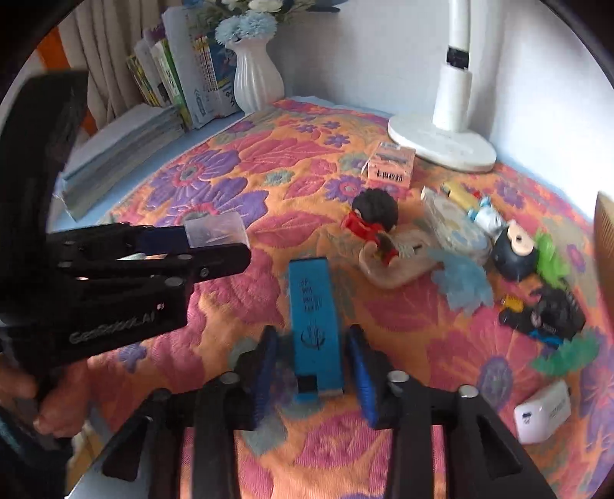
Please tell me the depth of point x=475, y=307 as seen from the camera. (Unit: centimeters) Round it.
11 centimeters
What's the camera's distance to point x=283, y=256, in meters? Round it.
0.16 meters
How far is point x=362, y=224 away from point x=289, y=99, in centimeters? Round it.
36 centimeters
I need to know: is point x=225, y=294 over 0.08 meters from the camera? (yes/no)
yes
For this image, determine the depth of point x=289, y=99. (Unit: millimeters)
347 millimeters
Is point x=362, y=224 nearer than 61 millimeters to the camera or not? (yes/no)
no
